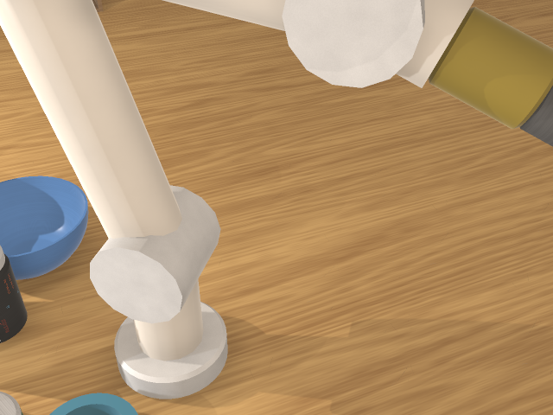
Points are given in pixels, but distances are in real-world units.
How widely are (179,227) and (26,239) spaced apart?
0.384 metres

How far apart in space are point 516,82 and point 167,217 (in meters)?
0.322

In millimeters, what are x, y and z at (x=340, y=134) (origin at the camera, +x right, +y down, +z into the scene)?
(116, -131, 1120)

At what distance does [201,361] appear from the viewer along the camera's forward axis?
2.190 feet

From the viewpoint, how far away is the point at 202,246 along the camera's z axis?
0.614m

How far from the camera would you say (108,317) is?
0.766m

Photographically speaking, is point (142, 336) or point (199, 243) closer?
point (199, 243)

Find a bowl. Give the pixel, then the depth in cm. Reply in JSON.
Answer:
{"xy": [41, 223], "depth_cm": 89.0}

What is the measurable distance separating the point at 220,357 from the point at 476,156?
1.991 ft

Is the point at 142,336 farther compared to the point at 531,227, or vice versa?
the point at 531,227

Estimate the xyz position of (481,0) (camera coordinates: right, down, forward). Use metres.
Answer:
(0.557, -0.562, 1.694)

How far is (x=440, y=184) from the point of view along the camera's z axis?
99.4 centimetres

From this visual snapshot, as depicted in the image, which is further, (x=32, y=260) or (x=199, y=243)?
(x=32, y=260)

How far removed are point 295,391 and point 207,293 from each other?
18.5 cm

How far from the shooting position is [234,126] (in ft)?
3.749

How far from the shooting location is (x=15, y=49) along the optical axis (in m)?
0.491

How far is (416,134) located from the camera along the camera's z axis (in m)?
1.120

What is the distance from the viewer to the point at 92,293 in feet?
2.621
